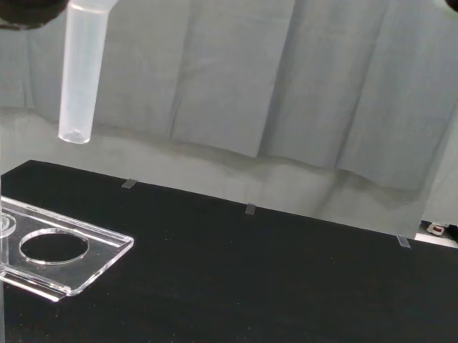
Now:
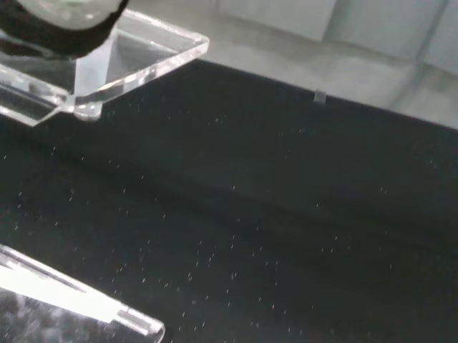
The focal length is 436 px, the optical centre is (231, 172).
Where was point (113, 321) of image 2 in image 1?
out of view
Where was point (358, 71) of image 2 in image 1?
[290, 178]
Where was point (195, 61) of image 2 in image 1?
[152, 186]
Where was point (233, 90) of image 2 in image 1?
[181, 209]
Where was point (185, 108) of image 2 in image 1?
[142, 229]
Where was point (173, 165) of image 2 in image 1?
[131, 278]
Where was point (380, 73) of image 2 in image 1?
[308, 178]
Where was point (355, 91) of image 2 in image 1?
[290, 193]
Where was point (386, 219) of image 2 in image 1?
[288, 308]
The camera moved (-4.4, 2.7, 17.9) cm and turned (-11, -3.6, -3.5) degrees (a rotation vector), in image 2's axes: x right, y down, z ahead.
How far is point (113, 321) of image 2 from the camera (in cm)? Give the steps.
Same point in image 1: out of view, so can't triangulate
Estimated depth ~ 26.9 cm
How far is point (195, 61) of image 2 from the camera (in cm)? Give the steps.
Same point in image 1: (152, 186)
Lens distortion: small
Without the rotation = (152, 186) rotated by (11, 3.6, 3.5) degrees = (181, 98)
Parallax in y = 98 - 61 = 37 px
Pixels from centre = 98 - 172 = -74 px
Depth = (focal length * move down - pixels from centre * move ahead) / parallax = (436 * 2.7 - (-74) * 17.9) / 37 = (1177.2 - (-1324.6)) / 37 = 2501.8 / 37 = 67.6 cm
